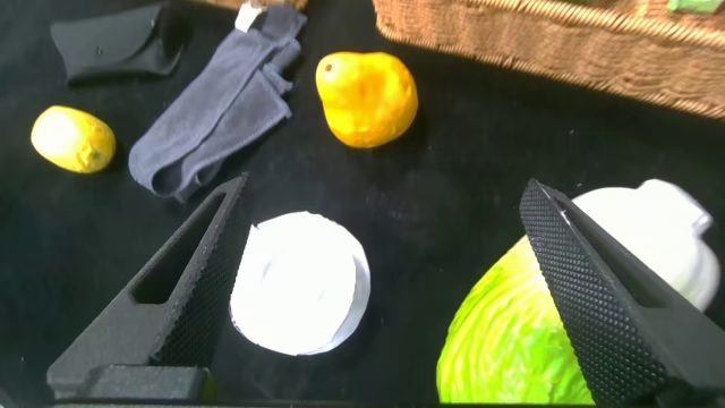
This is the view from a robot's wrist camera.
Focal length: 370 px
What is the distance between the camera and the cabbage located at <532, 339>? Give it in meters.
0.177 m
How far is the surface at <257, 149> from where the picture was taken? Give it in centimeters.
33.9 cm
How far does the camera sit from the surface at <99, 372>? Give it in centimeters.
6.5 cm
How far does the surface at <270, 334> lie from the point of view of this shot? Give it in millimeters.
250 mm
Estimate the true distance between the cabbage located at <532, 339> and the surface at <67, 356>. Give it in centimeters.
18.0 cm
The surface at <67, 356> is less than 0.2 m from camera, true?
yes
